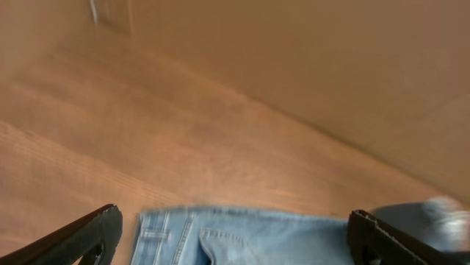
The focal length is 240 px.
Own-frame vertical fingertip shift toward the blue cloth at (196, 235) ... down
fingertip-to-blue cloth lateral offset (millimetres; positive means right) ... -81
